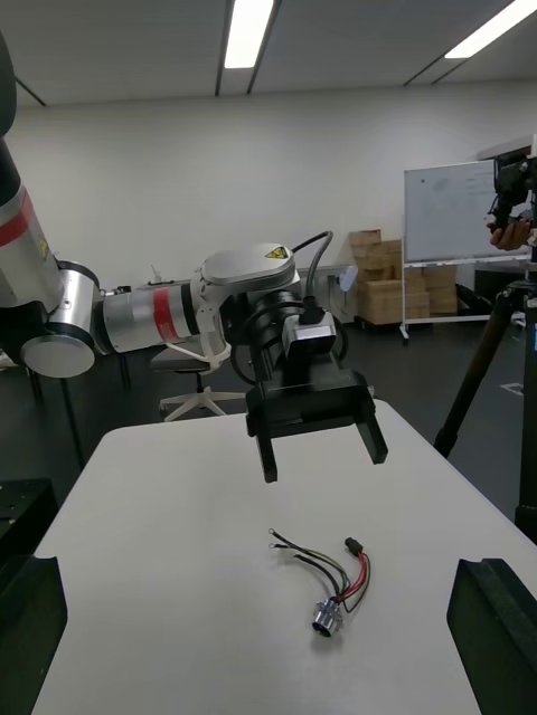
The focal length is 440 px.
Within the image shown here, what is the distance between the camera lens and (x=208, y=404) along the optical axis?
3053 millimetres

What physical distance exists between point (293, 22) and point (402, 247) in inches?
85.64

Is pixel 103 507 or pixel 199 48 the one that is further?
pixel 199 48

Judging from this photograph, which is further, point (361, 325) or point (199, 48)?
point (361, 325)

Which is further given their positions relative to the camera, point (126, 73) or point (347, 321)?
point (347, 321)

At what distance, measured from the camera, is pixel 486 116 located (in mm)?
4971

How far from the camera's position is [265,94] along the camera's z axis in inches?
181.13

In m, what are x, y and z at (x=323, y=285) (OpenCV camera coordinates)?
(0.719, -0.856, 5.138)

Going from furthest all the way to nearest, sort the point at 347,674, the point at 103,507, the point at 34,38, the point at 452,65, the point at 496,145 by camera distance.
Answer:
the point at 496,145
the point at 452,65
the point at 34,38
the point at 103,507
the point at 347,674

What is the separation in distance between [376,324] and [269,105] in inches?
102.17

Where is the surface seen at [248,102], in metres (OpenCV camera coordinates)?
(-0.140, -2.703, 4.589)

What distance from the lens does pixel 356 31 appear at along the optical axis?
3.53 meters

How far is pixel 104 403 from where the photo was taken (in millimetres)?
3480

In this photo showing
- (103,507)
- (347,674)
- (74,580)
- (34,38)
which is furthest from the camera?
(34,38)

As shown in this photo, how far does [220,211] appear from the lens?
15.587 feet

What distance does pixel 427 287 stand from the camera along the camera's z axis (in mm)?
4704

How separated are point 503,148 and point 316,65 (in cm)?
224.9

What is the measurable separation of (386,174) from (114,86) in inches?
115.87

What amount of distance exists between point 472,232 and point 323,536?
4252mm

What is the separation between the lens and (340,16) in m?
3.28

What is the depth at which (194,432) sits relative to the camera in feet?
3.44

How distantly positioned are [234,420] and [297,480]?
1.090 feet

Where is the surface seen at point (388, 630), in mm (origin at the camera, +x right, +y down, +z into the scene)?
(140, 303, 483)
